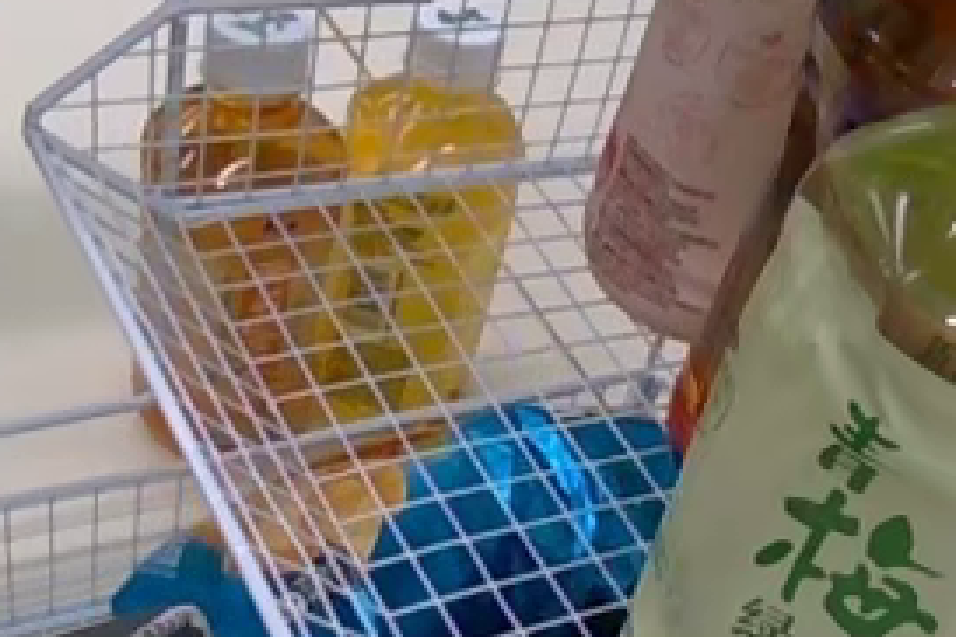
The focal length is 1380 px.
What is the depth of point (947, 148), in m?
0.186
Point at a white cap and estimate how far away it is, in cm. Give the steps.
Position in the image: (456, 40)
Edges: (415, 35), (501, 49)
Span in the image = √((501 - 415)² + (49 - 35)²) = 87 px
True span ≈ 2.6 cm
Depth = focal length × true span / span in the image = 1380 × 2.6 / 87 = 41.2 cm
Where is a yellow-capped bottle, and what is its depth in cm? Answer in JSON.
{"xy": [411, 302], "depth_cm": 41.9}
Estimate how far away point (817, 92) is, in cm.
26.2
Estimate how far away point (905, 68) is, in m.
0.238
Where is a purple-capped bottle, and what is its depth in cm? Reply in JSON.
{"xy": [915, 8], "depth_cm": 24.0}
